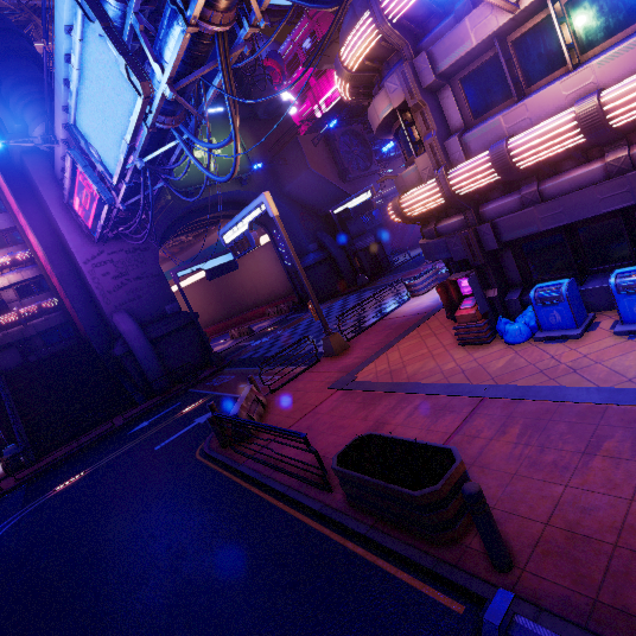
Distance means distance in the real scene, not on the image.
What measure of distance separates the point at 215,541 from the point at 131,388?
70.6 feet

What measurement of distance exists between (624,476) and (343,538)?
4054 mm

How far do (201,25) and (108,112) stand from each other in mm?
5665

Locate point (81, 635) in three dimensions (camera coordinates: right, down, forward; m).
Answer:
(-4.15, 5.55, 6.80)

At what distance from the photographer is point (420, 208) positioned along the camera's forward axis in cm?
1130

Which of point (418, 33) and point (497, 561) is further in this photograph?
point (418, 33)

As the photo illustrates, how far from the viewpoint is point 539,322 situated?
9356 millimetres

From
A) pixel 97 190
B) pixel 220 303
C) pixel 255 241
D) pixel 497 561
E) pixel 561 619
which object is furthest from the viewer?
pixel 220 303

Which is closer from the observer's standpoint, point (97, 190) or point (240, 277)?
point (97, 190)

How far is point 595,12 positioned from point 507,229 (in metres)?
4.66

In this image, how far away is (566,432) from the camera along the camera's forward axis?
6021 millimetres

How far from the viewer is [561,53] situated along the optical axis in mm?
8279

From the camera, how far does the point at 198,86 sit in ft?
43.4

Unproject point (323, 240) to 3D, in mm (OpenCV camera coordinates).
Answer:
(511, -7402, 35820)

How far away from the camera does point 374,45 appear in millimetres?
10315

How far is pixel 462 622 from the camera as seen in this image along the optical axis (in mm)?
4288

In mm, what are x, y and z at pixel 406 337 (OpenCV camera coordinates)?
(3268, 709, 14054)

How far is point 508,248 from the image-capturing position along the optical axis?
1072 cm

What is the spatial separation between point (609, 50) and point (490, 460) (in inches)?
322

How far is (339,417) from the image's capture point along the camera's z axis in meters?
10.1

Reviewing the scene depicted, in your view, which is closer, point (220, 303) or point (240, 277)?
point (240, 277)

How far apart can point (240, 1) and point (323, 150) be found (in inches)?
603

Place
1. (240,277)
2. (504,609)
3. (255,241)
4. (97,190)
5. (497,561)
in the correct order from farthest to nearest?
(240,277) → (97,190) → (255,241) → (497,561) → (504,609)
